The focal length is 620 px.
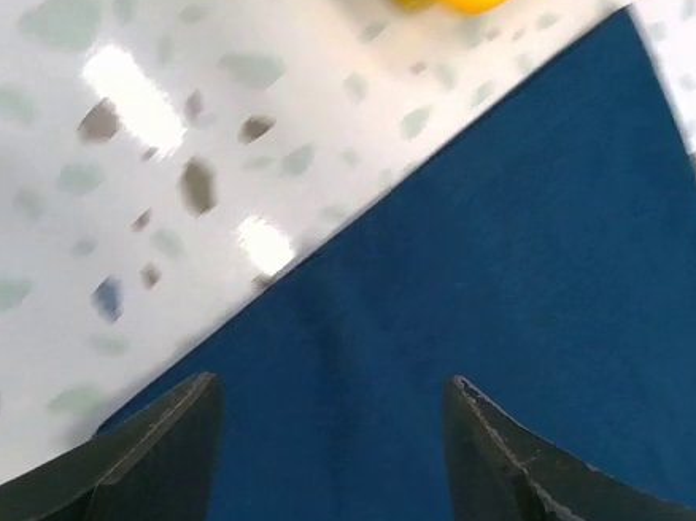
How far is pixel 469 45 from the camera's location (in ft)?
0.935

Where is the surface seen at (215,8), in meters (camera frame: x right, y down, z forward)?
(-0.052, -0.099, 0.248)

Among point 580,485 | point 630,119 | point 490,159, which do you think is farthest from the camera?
point 630,119

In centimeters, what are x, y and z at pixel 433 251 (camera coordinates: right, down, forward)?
(3.9, -0.4, 28.1)

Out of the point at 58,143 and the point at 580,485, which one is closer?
the point at 580,485

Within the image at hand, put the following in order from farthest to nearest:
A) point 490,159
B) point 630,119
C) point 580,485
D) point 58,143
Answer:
point 630,119
point 490,159
point 58,143
point 580,485

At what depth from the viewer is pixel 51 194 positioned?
0.759ft

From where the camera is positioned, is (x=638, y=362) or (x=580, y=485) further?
(x=638, y=362)

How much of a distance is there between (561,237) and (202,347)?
17.8 cm

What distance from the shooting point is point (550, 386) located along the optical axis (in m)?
0.305

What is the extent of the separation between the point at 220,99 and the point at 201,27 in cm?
2.8

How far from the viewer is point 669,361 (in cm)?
33.0

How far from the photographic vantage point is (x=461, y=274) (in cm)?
28.6

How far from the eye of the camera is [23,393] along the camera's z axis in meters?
0.231

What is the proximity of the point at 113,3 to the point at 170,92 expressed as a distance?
0.037 meters

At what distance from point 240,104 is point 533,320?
0.169 meters

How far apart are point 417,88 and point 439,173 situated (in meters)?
0.039

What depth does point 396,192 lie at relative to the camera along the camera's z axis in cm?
27.5

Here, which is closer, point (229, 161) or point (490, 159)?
point (229, 161)

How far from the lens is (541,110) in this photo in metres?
0.297

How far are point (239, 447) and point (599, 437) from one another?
188 millimetres

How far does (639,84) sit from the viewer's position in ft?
1.034

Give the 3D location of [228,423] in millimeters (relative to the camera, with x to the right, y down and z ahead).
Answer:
(-49, 67, 253)
